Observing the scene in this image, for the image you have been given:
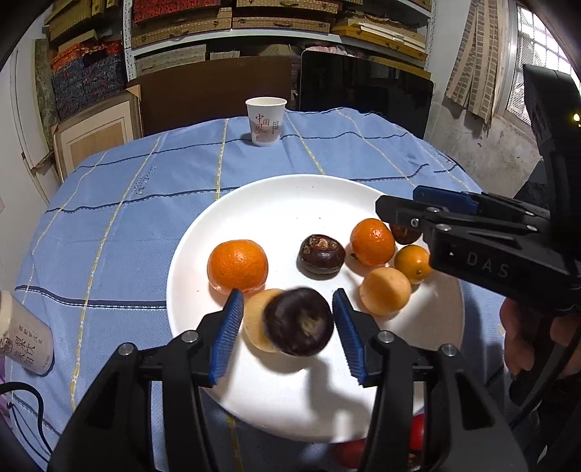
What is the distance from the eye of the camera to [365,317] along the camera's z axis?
88 millimetres

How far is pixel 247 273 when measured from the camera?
0.153m

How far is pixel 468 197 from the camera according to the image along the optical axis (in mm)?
126

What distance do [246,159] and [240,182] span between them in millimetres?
69

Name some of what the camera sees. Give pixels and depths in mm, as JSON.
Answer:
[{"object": "white plate", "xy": [290, 203], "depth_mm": 248}, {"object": "paper cup", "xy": [265, 121], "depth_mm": 343}, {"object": "blurred dark brown fruit", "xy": [298, 320], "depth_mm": 101}, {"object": "pale fruit", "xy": [254, 319], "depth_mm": 127}]

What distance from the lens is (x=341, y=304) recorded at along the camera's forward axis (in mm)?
100

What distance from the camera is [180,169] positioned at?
324 millimetres

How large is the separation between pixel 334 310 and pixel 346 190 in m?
0.175

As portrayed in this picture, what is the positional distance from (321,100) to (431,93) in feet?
2.935

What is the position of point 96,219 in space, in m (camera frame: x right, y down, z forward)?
(-0.279, -0.030, 0.238)

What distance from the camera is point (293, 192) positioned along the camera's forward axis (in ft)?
0.818

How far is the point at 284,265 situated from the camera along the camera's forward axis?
0.201m

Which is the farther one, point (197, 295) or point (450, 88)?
point (450, 88)

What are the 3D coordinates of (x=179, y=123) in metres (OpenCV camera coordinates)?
(-0.571, -0.612, 0.973)

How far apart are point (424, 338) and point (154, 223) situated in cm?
31.1

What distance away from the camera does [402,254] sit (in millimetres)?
179

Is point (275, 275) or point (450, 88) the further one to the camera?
point (450, 88)

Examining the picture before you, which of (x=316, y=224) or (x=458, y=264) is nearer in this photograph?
(x=458, y=264)
